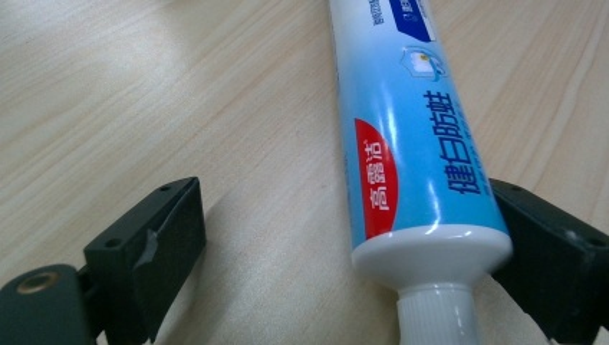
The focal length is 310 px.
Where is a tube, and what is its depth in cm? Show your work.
Pixel: (410, 144)
Endpoints: (347, 177), (480, 165)
Size in pixels = sqrt((480 - 347)**2 + (177 - 165)**2) = 134 px
True size ~ 3.4 cm
Depth = focal length * true size / size in pixels = 310 * 3.4 / 134 = 7.9 cm
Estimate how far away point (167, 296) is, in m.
0.071
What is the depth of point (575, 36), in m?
0.154
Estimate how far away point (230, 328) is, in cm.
9.2
